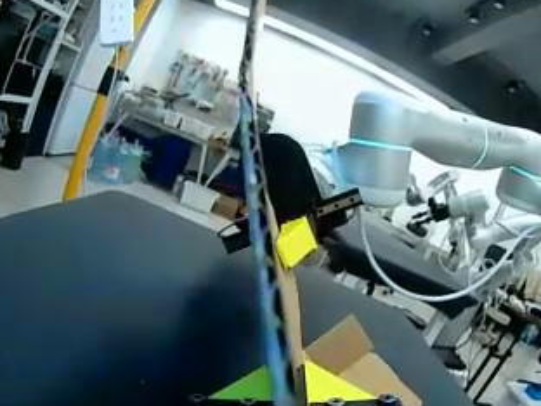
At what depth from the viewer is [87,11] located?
10.279 ft

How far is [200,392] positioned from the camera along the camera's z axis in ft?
0.859

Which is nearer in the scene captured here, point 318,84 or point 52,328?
point 52,328

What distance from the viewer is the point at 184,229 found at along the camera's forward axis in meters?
0.671

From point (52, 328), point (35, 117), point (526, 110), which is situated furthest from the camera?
point (526, 110)

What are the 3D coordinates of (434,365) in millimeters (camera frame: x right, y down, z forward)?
(261, 258, 502)

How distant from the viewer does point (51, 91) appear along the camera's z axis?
10.324 ft

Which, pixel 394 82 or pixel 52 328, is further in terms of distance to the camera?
pixel 394 82

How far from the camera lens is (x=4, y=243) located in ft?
1.073

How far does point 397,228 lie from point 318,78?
7.421 ft

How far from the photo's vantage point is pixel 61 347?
9.30 inches

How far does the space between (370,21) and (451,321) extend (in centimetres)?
388.0

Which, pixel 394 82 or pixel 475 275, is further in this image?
pixel 394 82

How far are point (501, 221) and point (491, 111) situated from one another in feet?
12.528

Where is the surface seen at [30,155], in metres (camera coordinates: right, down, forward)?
(-2.480, -0.533, 3.177)

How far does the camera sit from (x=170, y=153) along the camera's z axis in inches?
169.44

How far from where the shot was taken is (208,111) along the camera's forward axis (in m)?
4.770

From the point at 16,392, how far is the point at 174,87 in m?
5.063

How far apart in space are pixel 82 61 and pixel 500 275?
4.101 m

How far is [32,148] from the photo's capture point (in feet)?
10.363

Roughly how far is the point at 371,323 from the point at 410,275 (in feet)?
2.762

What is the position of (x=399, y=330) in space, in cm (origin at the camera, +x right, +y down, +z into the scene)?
(23.3, 23.0, 60.6)

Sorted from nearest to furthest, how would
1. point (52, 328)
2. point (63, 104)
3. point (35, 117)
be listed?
1. point (52, 328)
2. point (35, 117)
3. point (63, 104)
